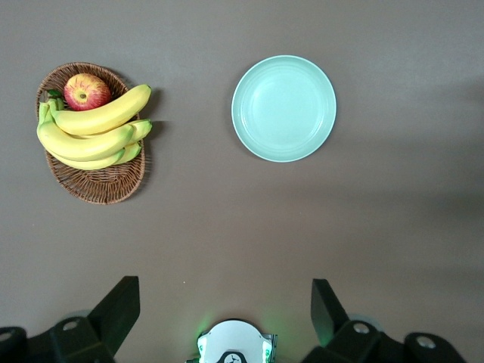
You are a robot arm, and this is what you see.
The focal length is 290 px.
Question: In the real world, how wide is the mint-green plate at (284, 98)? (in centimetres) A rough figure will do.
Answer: It measures about 20 centimetres.

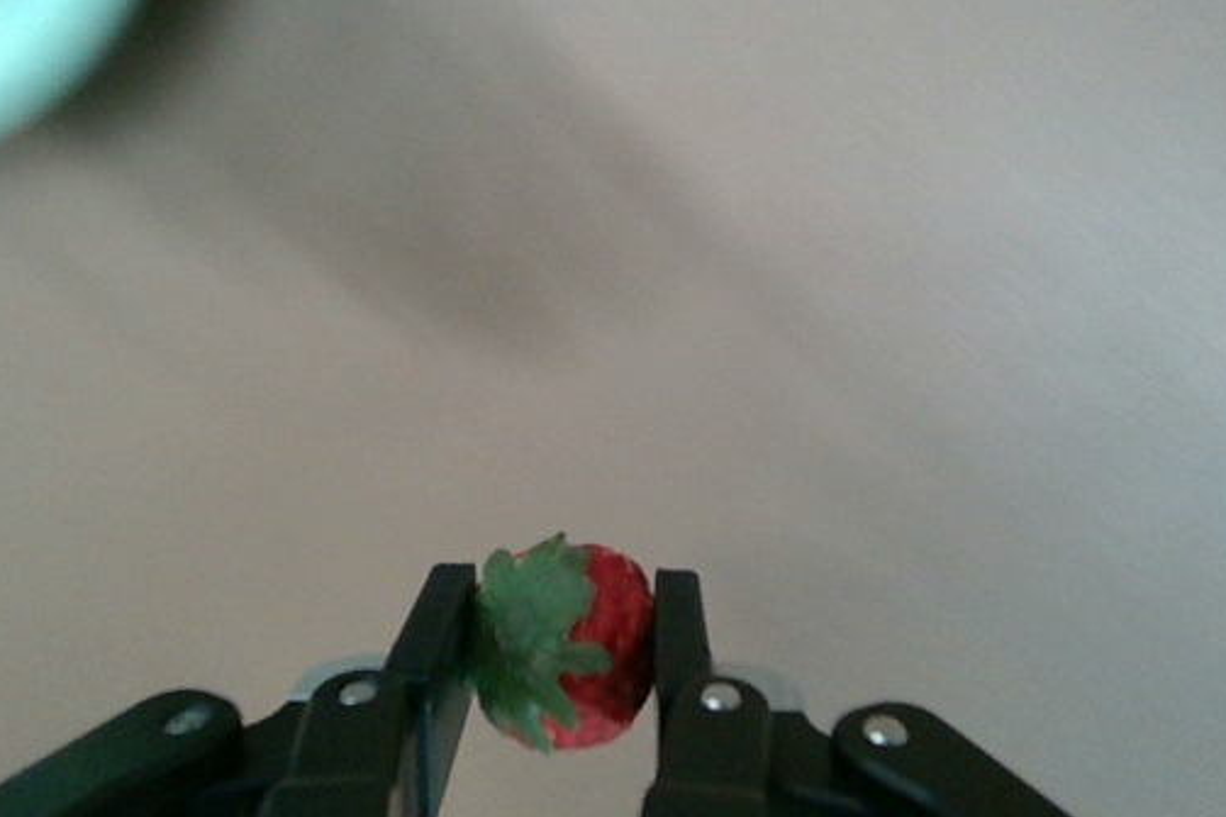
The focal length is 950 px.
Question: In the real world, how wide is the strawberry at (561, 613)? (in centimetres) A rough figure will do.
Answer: It measures about 3 centimetres.

